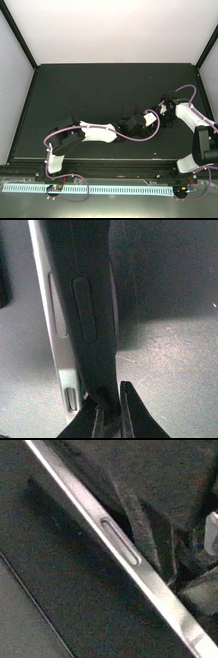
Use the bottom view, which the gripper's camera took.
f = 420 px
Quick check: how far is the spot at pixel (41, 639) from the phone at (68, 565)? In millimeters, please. 56
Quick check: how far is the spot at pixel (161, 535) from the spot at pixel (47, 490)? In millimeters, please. 44
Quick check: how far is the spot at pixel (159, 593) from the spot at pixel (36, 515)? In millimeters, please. 54
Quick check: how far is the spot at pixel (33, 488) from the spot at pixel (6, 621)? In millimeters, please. 78
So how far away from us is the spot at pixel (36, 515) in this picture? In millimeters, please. 149
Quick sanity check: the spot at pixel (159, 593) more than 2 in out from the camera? yes
